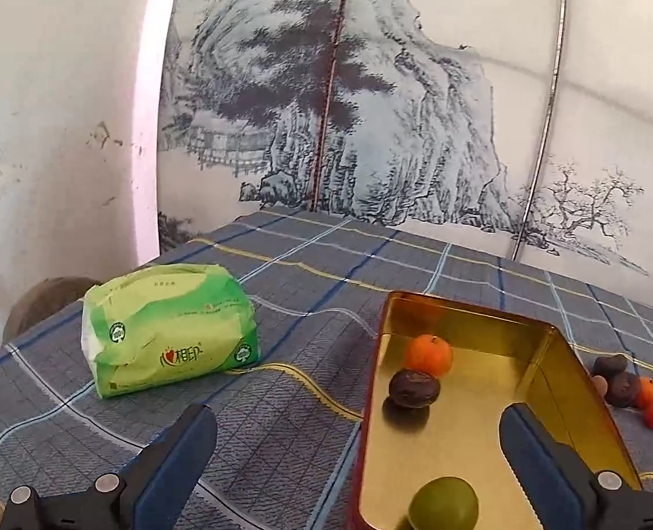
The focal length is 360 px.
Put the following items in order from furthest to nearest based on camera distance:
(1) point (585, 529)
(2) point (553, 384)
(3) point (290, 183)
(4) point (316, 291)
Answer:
(3) point (290, 183) > (4) point (316, 291) > (2) point (553, 384) > (1) point (585, 529)

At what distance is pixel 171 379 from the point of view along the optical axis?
9.13 inches

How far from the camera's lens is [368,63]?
0.697 m

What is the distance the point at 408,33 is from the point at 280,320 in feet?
2.233

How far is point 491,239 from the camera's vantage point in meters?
0.764

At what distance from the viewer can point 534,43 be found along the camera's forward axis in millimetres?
579

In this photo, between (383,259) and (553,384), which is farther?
(383,259)

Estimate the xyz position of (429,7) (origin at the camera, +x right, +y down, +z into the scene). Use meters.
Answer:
(0.207, -0.581, 0.614)

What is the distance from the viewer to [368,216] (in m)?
0.828

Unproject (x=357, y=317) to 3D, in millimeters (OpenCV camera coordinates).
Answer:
(30, 51, 340)

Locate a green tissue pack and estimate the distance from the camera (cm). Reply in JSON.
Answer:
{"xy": [171, 327], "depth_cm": 23.0}

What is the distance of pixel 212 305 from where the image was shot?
25.7 cm

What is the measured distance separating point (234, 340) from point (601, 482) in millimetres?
240

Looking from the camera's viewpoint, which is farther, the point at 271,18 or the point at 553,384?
the point at 271,18

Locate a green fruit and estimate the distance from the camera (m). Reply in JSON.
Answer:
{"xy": [444, 508], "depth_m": 0.136}

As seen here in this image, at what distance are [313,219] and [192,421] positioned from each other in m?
0.628

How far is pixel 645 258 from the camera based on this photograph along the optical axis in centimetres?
61.0

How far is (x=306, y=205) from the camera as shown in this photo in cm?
85.8

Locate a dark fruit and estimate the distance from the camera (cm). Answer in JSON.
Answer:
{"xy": [414, 388], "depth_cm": 23.5}

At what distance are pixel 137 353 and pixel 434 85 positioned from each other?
2.433 ft
